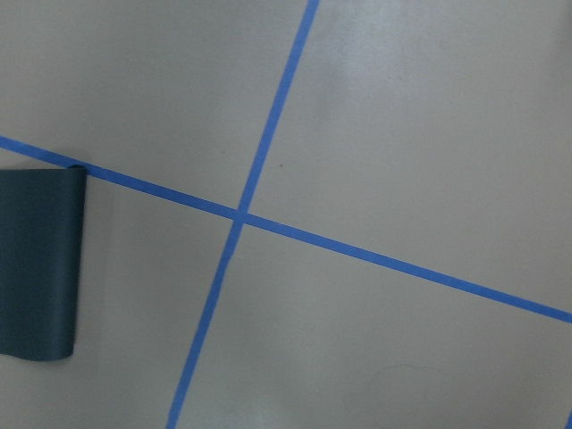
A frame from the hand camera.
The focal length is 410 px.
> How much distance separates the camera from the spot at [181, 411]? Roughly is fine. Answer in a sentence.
The spot at [181, 411] sits 39 centimeters from the camera.
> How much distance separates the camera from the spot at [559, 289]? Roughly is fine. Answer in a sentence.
The spot at [559, 289] sits 42 centimeters from the camera.
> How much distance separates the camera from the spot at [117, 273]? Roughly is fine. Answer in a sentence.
The spot at [117, 273] sits 38 centimeters from the camera.
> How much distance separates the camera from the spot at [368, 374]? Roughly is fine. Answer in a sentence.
The spot at [368, 374] sits 41 centimeters from the camera.
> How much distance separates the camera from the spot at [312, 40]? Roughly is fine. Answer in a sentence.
The spot at [312, 40] sits 38 centimeters from the camera.
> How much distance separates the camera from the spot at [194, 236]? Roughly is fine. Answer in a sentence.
The spot at [194, 236] sits 38 centimeters from the camera.
